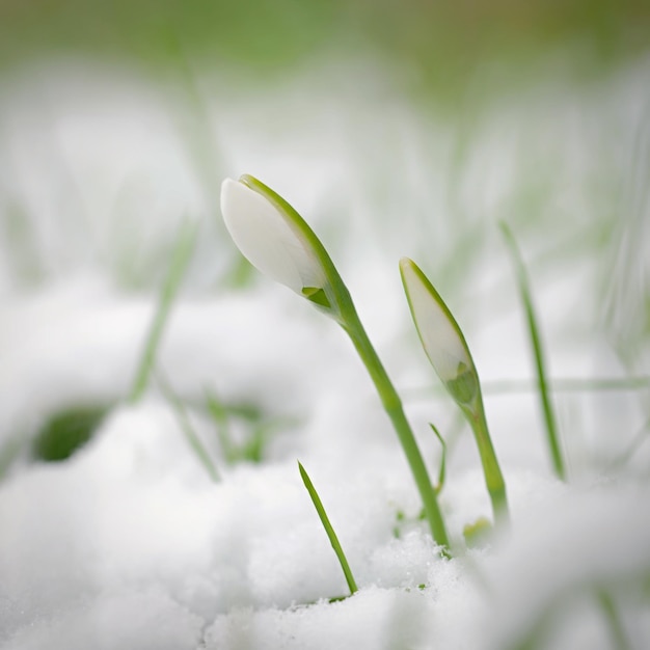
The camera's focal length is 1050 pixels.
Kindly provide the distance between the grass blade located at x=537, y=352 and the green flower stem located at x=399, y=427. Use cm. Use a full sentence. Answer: The actual distance between the grass blade located at x=537, y=352 and the green flower stem located at x=399, y=427 is close to 4.1 centimetres.
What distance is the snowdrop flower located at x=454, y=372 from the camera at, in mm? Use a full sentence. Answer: The snowdrop flower located at x=454, y=372 appears at a camera distance of 171 millimetres.
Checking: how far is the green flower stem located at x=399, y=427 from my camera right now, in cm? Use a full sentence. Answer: From where the picture was taken, the green flower stem located at x=399, y=427 is about 17.8 centimetres away.
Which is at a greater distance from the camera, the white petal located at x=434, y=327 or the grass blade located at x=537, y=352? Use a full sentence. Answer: Checking the white petal located at x=434, y=327 against the grass blade located at x=537, y=352, the farther from the camera turns out to be the grass blade.
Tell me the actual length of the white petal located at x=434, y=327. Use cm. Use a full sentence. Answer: The longest side of the white petal located at x=434, y=327 is approximately 2.0 centimetres.
